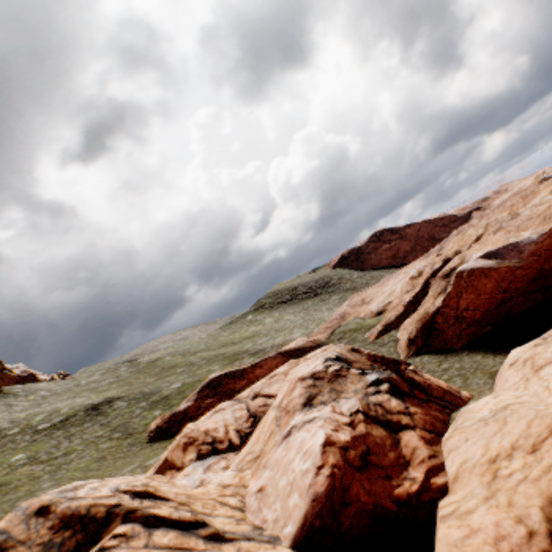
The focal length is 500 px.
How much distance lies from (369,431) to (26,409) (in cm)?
5291

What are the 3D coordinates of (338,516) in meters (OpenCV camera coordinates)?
(2.27, 8.93, 17.45)

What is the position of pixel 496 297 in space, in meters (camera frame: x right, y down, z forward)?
(16.73, 1.65, 36.28)

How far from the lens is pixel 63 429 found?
50.5 metres

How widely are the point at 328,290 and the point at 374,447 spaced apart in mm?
54958

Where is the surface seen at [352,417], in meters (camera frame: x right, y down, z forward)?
(3.49, 6.47, 22.00)

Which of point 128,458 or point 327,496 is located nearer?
point 327,496

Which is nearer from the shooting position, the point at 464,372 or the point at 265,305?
the point at 464,372

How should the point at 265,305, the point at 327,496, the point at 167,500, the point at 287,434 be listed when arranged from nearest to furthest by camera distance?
the point at 327,496 < the point at 167,500 < the point at 287,434 < the point at 265,305

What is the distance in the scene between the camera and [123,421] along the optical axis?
48476mm

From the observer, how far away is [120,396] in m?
54.2

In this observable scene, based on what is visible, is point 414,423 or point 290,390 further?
point 290,390

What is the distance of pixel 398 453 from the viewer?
66.6 ft

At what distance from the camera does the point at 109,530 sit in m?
18.0

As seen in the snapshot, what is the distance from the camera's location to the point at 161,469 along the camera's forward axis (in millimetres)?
31110

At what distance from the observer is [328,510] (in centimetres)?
1737

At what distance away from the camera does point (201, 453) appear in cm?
3050

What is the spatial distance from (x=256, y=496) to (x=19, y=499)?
2316 cm

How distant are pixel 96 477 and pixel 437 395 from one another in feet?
84.1

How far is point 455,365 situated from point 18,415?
157ft

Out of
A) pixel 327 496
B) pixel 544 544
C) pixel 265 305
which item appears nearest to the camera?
pixel 544 544

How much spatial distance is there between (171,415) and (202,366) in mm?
15415

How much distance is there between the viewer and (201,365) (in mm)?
59203
